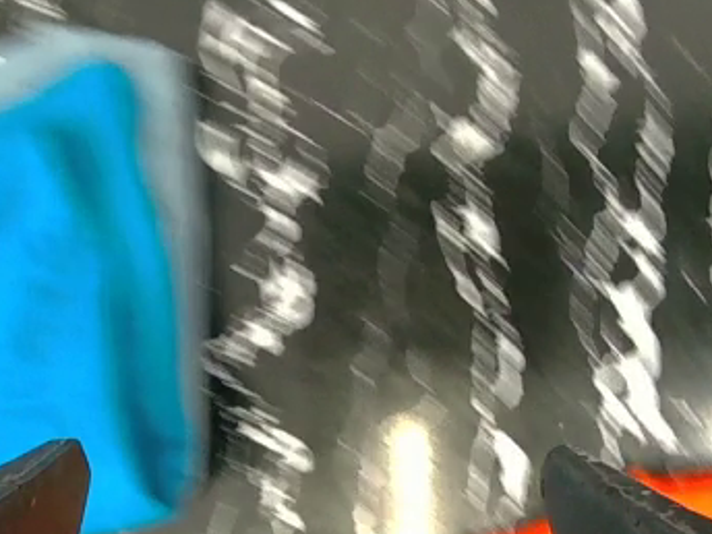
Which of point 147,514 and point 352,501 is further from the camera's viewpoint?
point 352,501

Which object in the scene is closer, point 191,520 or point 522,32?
point 522,32

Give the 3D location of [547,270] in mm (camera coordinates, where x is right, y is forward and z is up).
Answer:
(81, 347, -2)

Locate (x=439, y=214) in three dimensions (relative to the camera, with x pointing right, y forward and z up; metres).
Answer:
(0.036, 0.361, 0.022)

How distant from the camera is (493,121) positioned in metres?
0.36

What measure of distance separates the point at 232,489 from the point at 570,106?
0.23 m

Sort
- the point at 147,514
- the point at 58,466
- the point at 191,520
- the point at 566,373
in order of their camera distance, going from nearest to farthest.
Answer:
the point at 58,466 < the point at 147,514 < the point at 566,373 < the point at 191,520

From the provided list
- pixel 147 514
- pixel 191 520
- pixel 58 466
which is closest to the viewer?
pixel 58 466

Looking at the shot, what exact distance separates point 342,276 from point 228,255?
5.8cm

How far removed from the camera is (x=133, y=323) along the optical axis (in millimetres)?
353

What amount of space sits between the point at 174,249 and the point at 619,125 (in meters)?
0.20

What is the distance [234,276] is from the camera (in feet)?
1.27

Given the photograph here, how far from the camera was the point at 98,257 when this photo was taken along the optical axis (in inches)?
13.73

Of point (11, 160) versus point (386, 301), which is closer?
point (11, 160)

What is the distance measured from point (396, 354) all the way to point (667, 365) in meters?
0.11

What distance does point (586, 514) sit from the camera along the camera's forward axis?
127 millimetres

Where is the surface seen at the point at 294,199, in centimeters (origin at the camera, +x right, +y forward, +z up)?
(-2.9, 38.0, 3.0)

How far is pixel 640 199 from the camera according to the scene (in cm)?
33.9

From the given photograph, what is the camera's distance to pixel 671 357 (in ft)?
1.09

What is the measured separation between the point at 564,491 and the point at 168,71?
0.978 feet

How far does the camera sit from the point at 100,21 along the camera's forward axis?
41.4 cm

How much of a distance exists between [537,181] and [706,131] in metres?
0.07

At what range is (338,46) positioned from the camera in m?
0.38
